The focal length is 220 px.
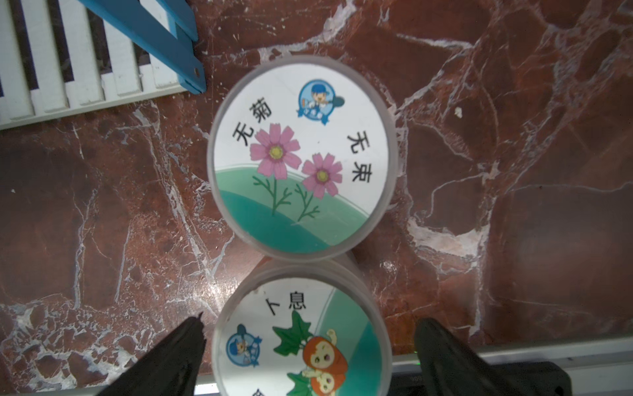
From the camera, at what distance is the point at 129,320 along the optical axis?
20.2 cm

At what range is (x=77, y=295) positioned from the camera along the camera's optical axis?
0.670ft

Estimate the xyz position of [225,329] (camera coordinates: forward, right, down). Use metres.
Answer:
(0.105, -0.040, 0.057)

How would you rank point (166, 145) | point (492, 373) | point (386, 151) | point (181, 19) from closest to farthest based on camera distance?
point (492, 373), point (386, 151), point (181, 19), point (166, 145)

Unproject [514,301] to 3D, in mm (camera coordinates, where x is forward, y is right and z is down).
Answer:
(180, 166, 77)

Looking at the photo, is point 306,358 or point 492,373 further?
point 306,358

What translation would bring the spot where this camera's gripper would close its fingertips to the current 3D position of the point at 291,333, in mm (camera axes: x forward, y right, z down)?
(8, -9, 7)

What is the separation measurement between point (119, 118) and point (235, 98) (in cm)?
16.1

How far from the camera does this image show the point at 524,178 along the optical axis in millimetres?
173

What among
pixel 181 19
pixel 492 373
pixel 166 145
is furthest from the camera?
pixel 166 145

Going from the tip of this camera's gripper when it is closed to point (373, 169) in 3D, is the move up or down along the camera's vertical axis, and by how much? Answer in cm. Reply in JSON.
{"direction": "up", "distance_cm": 6.3}

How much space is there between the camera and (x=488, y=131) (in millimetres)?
173

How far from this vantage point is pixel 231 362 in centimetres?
10.6

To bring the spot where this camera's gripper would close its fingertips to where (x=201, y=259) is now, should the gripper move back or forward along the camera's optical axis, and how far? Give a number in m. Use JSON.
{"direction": "forward", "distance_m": 0.099}

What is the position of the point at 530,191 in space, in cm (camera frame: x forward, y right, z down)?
(17.4, 17.3, -0.6)

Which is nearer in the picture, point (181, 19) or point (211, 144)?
point (211, 144)

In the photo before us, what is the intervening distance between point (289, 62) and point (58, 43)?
219 millimetres

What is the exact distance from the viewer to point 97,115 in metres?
0.19

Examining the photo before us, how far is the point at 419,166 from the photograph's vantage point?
17.7 cm

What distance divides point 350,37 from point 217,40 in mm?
107

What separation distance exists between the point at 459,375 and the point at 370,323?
36 mm

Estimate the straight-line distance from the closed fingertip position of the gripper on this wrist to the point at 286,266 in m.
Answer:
0.03

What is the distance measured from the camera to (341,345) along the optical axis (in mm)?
101

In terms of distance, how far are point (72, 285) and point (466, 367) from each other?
300 millimetres

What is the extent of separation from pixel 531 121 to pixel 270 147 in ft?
0.67

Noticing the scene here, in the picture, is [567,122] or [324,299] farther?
[567,122]

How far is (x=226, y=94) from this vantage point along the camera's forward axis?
0.18 metres
